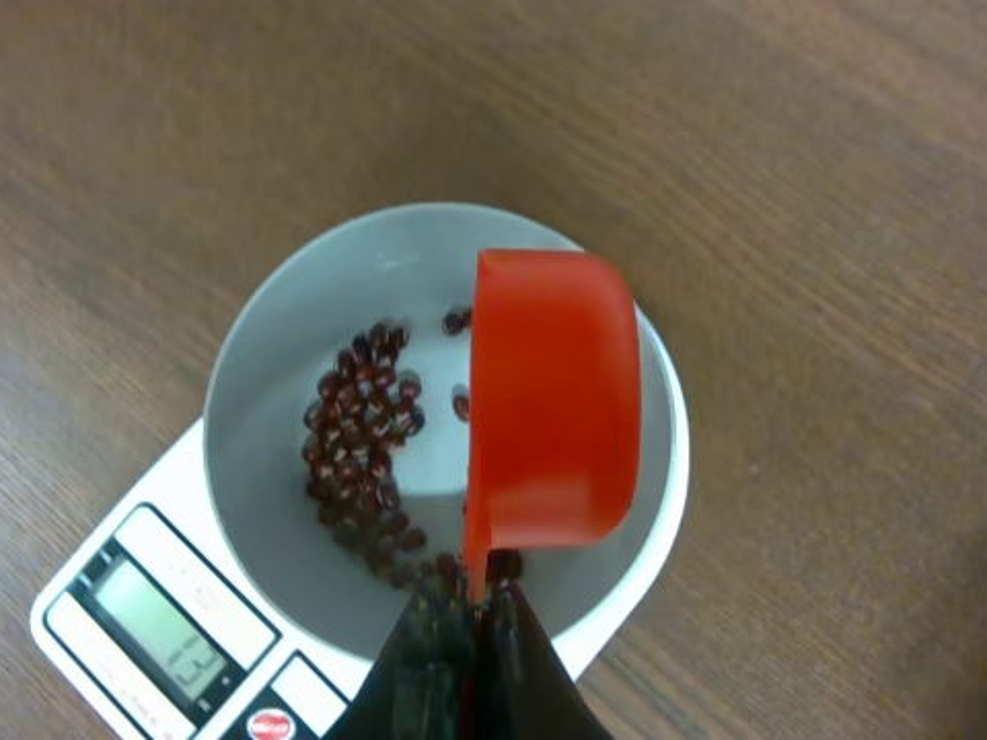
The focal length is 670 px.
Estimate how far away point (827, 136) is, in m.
0.283
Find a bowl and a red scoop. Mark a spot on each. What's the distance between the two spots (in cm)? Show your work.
Bowl: pixel (387, 268), depth ≈ 19.7 cm
Red scoop: pixel (556, 348), depth ≈ 10.0 cm
Offset in the image plane ≈ 4.7 cm
Depth offset = 19.7 − 10.0 = 9.7 cm
Total distance = √(offset in the image plane² + depth offset²) = √(4.7² + 9.7²) = 10.8 cm
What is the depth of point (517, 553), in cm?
20.2
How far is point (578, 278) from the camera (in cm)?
10.7
